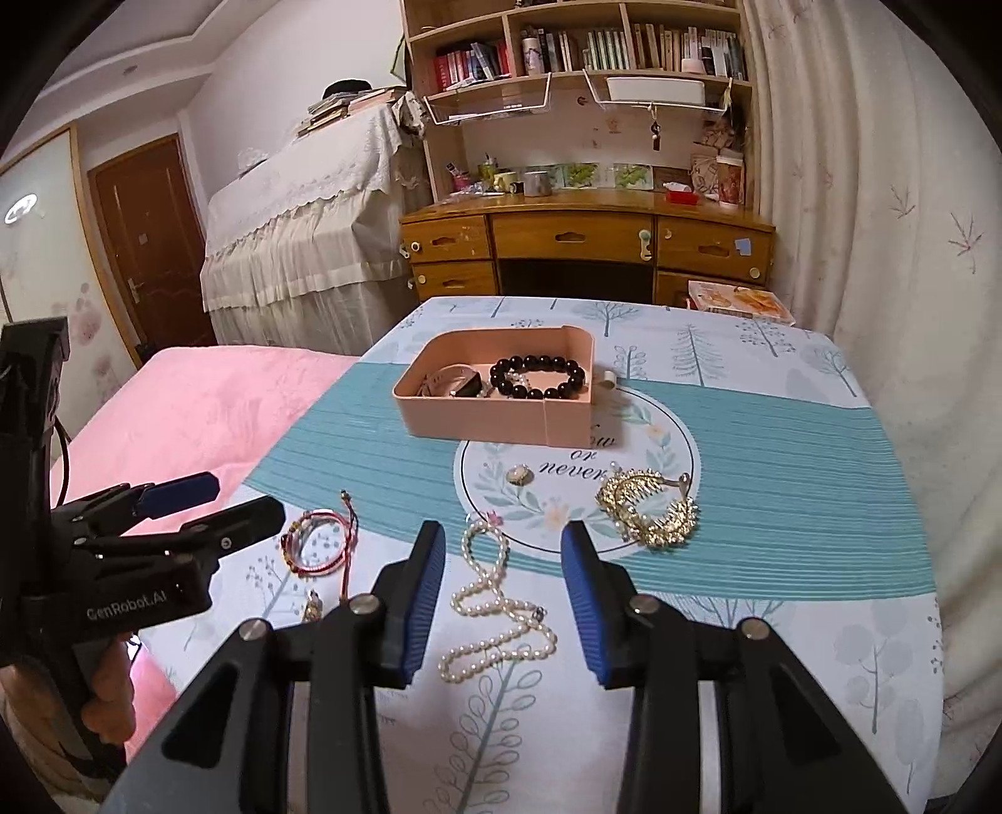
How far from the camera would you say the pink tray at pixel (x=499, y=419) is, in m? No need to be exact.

~0.32 m

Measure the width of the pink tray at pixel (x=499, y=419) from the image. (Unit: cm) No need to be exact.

~19 cm

